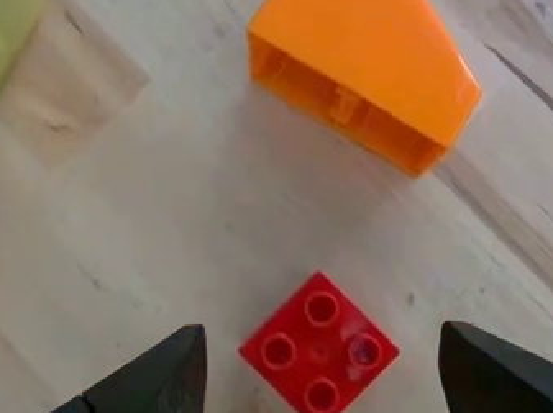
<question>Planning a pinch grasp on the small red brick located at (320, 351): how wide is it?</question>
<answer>0.032 m</answer>
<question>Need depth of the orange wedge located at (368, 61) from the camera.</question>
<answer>0.142 m</answer>
